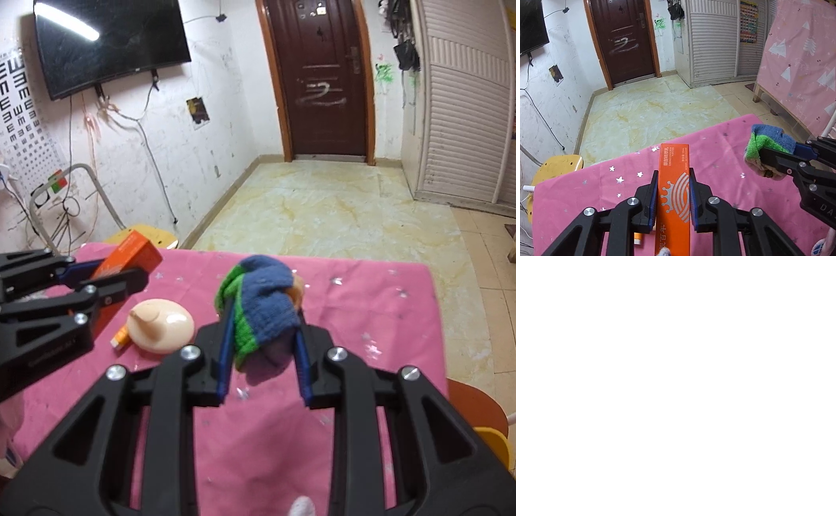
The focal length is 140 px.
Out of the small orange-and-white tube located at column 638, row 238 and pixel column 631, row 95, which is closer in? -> The small orange-and-white tube located at column 638, row 238
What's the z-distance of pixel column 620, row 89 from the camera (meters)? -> 2.12 m
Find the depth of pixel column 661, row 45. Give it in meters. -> 1.94 m
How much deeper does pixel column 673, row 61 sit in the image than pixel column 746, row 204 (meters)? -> 2.00 m
